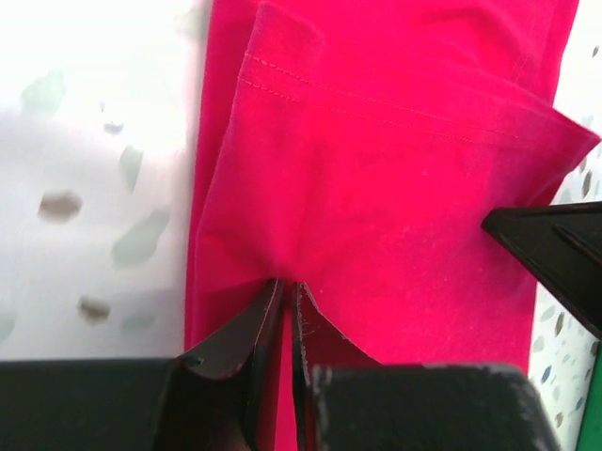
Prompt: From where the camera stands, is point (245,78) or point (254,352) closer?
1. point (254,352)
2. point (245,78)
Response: 1

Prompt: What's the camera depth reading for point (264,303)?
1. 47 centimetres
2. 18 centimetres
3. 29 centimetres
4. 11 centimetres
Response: 4

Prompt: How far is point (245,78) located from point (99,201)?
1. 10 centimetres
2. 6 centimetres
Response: 2

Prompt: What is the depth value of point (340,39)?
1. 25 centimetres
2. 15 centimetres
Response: 2

